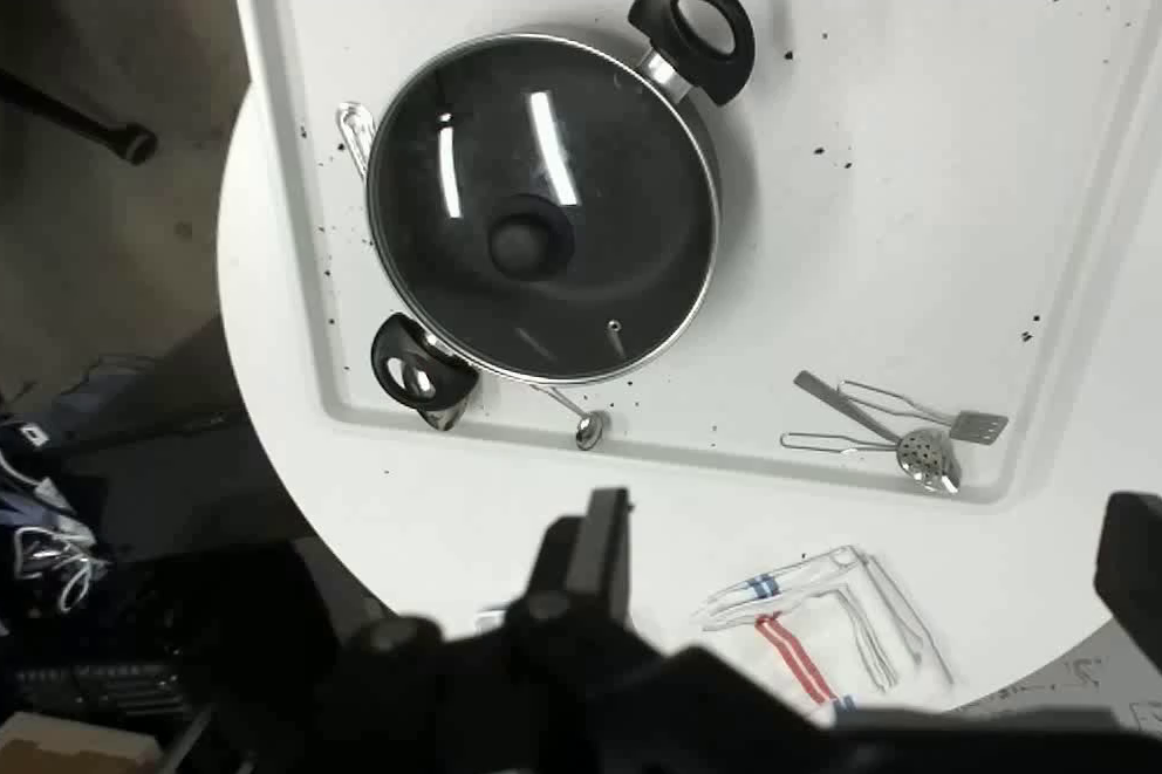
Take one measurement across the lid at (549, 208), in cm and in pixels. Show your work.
Actual size ≈ 25.3 cm
Edge pixels: (366, 194), (715, 221)
Size in pixels = √((715 − 366)² + (221 − 194)²) = 350 px
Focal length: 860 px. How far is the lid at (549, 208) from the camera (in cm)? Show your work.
Distance from the camera = focal length × actual size / size in pixels = 860 × 25.3 / 350 = 62.2 cm
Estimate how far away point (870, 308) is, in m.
0.710
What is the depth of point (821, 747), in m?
0.085
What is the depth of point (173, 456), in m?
1.228
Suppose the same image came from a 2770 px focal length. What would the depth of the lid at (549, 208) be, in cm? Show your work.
Distance from the camera = focal length × actual size / size in pixels = 2770 × 25.3 / 350 = 200.2 cm
